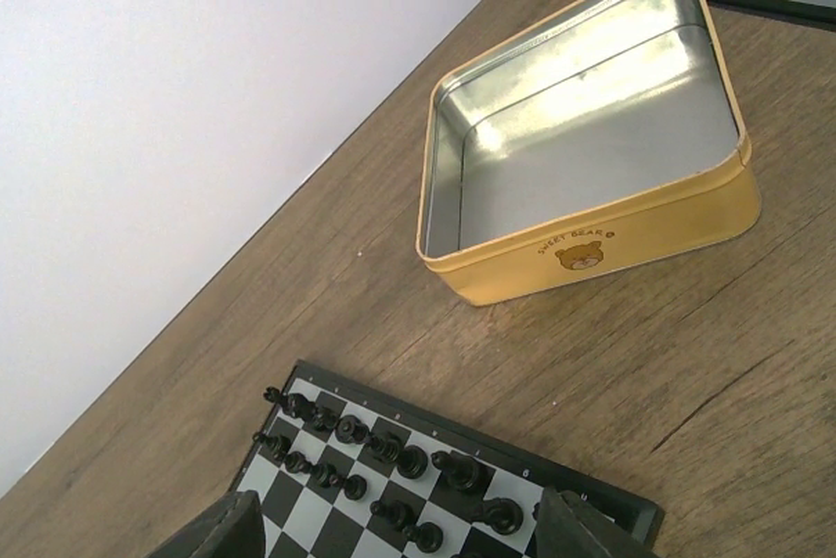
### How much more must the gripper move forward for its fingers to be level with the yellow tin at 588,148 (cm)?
Estimated 32.7 centimeters.

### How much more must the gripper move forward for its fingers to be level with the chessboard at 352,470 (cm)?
Estimated 20.3 centimeters.

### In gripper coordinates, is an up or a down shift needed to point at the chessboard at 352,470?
In the gripper frame, the vertical direction toward the chessboard at 352,470 is down.

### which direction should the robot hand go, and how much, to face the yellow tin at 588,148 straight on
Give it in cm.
13.4 centimeters to the right and 2.8 centimeters up, roughly.

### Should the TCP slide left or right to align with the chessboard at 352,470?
Confirmed: left.

